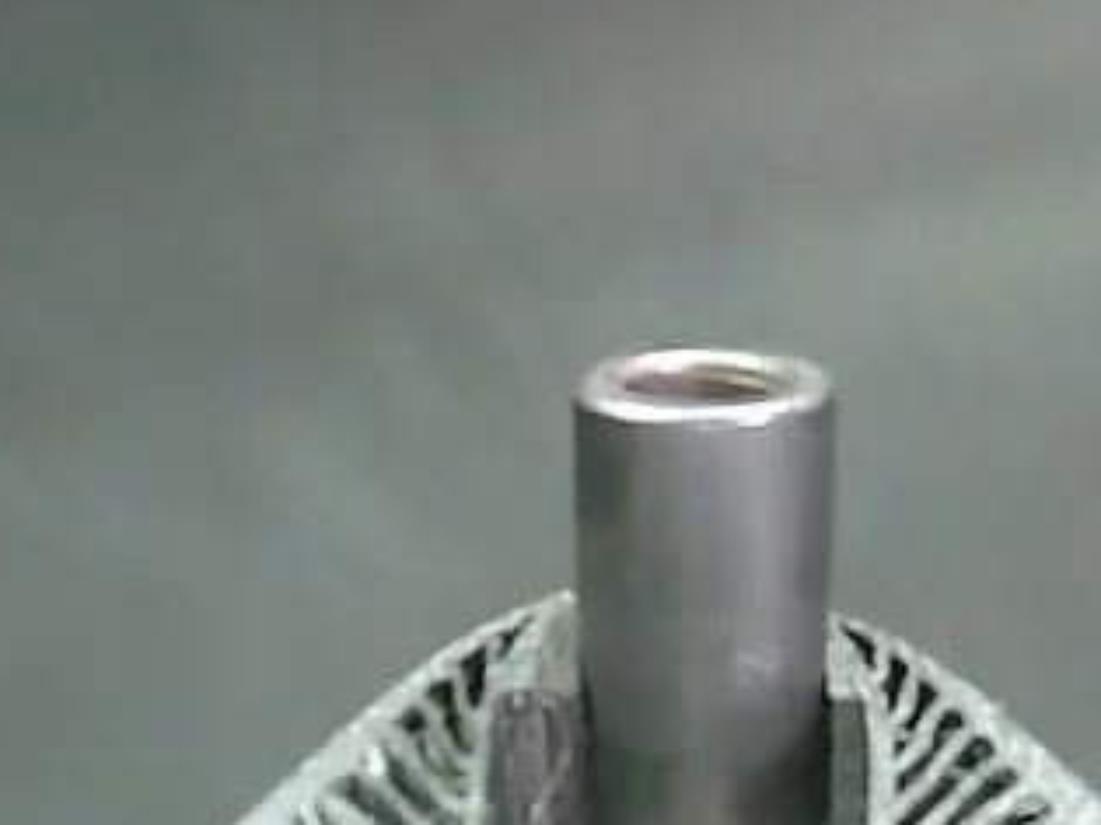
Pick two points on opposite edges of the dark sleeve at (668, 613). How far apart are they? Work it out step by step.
Real size: about 1.9 cm
Edge pixels: (578, 613), (826, 613)
Size in pixels = 826 - 578 = 248 px
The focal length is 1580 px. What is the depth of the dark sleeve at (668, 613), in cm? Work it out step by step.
Depth = focal length * real size / size in pixels = 1580 * 1.9 / 248 = 12.1 cm
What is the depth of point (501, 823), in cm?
10.9
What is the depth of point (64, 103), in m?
0.299
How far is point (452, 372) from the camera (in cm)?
27.7
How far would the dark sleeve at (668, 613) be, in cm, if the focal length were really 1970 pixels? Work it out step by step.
Depth = focal length * real size / size in pixels = 1970 * 1.9 / 248 = 15.1 cm
